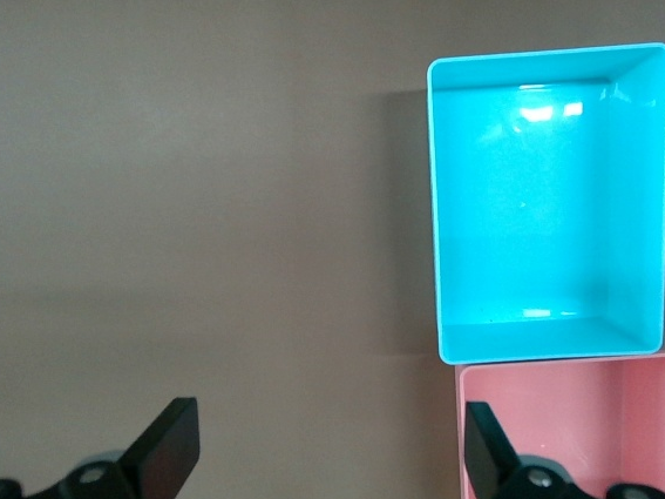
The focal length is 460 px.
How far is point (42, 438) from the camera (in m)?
0.637
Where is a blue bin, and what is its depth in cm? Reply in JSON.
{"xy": [551, 141], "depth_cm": 55.6}
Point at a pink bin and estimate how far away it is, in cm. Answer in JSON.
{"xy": [598, 415], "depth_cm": 60.3}
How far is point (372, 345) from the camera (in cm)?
60.2
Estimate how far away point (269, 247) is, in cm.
58.7
